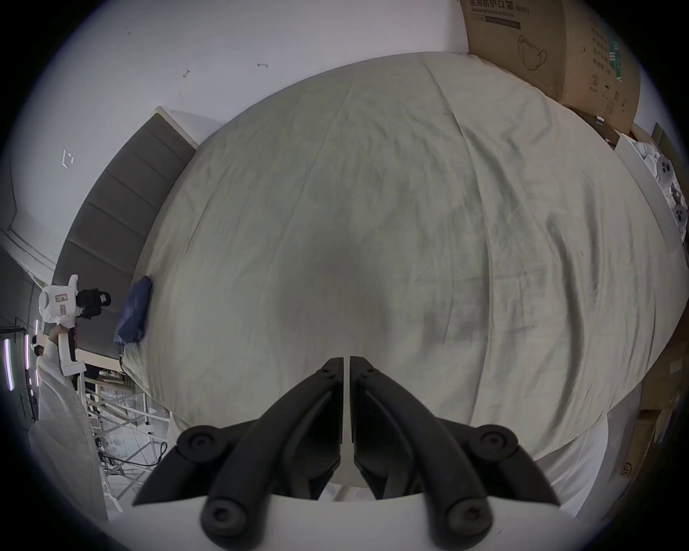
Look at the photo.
Operator: Who's closer to the camera, pixel column 200, row 356 or pixel column 390, row 322?
A) pixel column 200, row 356 B) pixel column 390, row 322
Robot: B
Operator: Could you estimate how far pixel column 406, row 149 is from the camera?
A) 43.4 centimeters B) 153.3 centimeters C) 81.6 centimeters D) 23.1 centimeters
Robot: D
Operator: Tell me how far into the scene pixel column 290, row 144 sits, measured from the camera.
A) 8.7 centimeters B) 65.9 centimeters C) 17.1 centimeters D) 33.6 centimeters
Robot: D
Operator: What depth does the camera see pixel column 521, row 272 at?
A) 6.7 centimeters B) 13.7 centimeters
Robot: B
Operator: Estimate how far from the lens pixel column 512, row 220 is.
A) 15.4 centimeters B) 10.7 centimeters
Robot: A
Operator: Depth to pixel column 459, row 253, please.
A) 16.4 centimeters B) 6.0 centimeters C) 10.0 centimeters
Robot: A
Operator: Straight-line distance, pixel column 390, row 322 to pixel column 512, row 220?
A) 32.9 centimeters B) 16.1 centimeters
Robot: B
